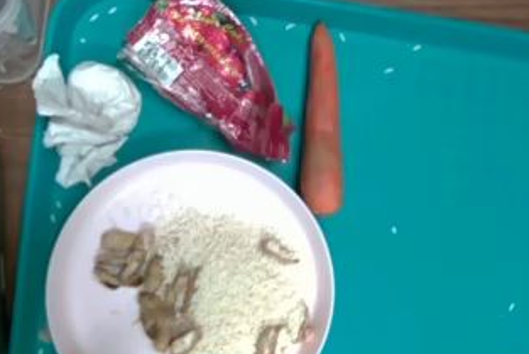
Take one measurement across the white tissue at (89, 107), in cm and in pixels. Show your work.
Real size ≈ 6.6 cm
Edge pixels: (80, 64), (102, 169)
Apparent size = √((102 - 80)² + (169 - 64)²) = 107 px
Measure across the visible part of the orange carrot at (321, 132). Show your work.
Real size ≈ 12.8 cm
Edge pixels: (321, 24), (321, 214)
Apparent size = 214 - 24 = 190 px
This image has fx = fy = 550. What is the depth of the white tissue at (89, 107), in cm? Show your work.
Distance from the camera = focal length · real size / apparent size = 550 · 6.6 / 107 = 33.9 cm
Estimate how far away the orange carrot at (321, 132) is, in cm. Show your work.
Distance from the camera = focal length · real size / apparent size = 550 · 12.8 / 190 = 37.1 cm
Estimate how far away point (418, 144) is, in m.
0.390
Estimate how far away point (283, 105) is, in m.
0.368
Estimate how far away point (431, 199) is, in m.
0.391
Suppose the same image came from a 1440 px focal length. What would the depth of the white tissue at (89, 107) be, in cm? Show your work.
Distance from the camera = focal length · real size / apparent size = 1440 · 6.6 / 107 = 88.8 cm
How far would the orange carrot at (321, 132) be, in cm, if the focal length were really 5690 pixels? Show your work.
Distance from the camera = focal length · real size / apparent size = 5690 · 12.8 / 190 = 383.3 cm
